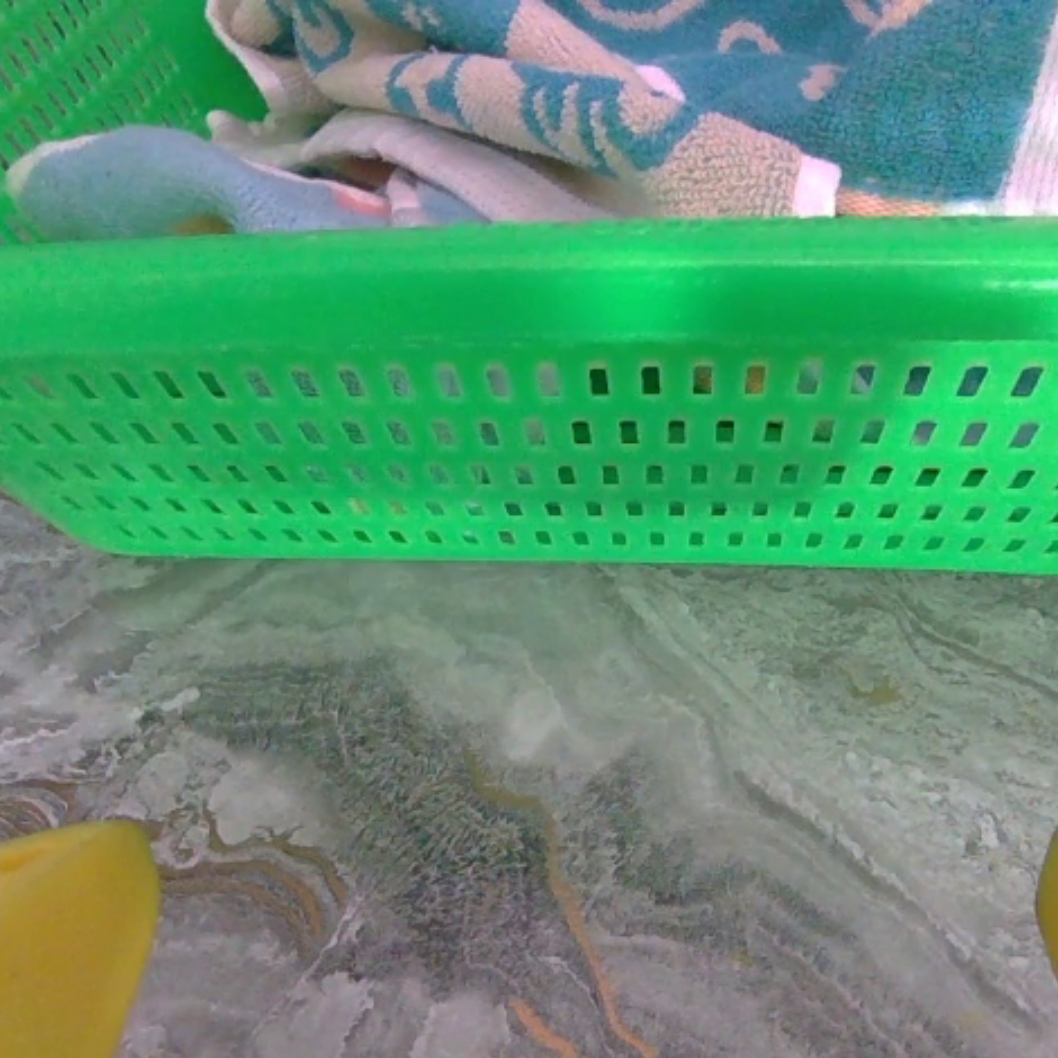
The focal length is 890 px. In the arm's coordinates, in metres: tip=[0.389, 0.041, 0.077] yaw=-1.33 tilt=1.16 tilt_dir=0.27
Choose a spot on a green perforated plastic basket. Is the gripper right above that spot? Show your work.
Green perforated plastic basket: pixel (572, 406)
Going straight down, the gripper lands at: (619, 1013)
Offset right in the picture ≈ -0.002 m
Offset up in the picture ≈ 0.065 m
Picture right, in the arm's axes = (cos(yaw), sin(yaw)) = (cos(-1.33), sin(-1.33)) = (0.238, -0.971)
Picture up, in the arm's axes = (-sin(yaw), cos(yaw)) = (0.971, 0.238)
Move = offset right * picture right + offset up * picture up = -0.002 * (0.238, -0.971) + 0.065 * (0.971, 0.238) = (0.063, 0.017) m
New position = tip + move = (0.389, 0.041) + (0.063, 0.017) = (0.452, 0.058) m
Distance to move = sqrt(0.063^2 + 0.017^2) = 0.065 m
Lined up (within 0.02 m)? 0.065 >= 0.02, so no
